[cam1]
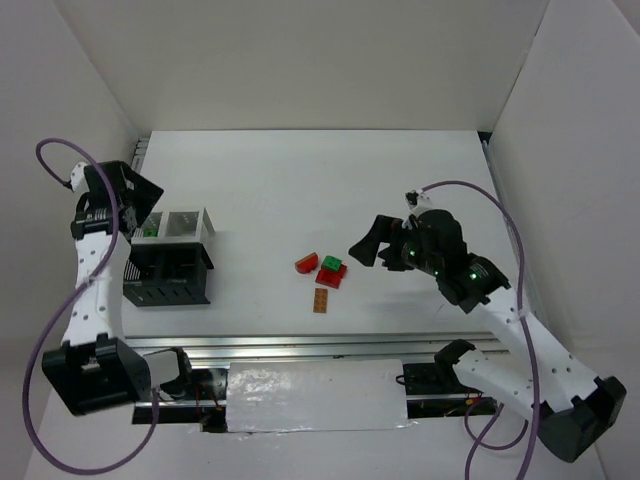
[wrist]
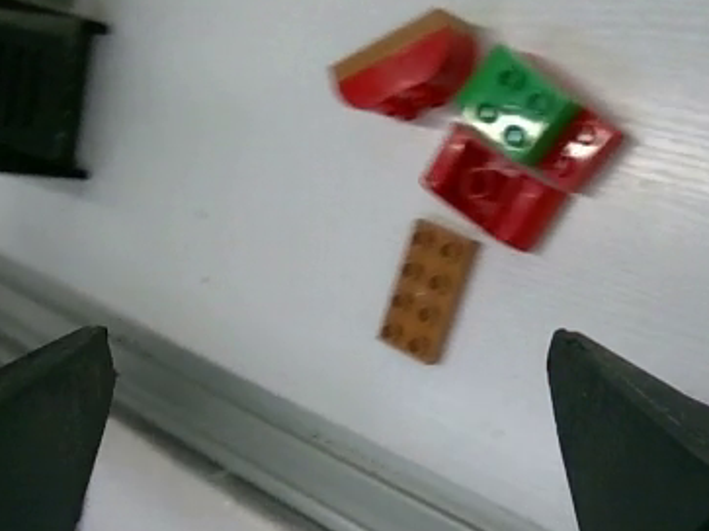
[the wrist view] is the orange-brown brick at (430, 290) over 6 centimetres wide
no

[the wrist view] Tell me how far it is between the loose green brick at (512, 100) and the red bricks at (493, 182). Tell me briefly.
Around 4.0 centimetres.

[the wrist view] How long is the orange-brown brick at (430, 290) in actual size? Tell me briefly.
About 6.4 centimetres, I think.

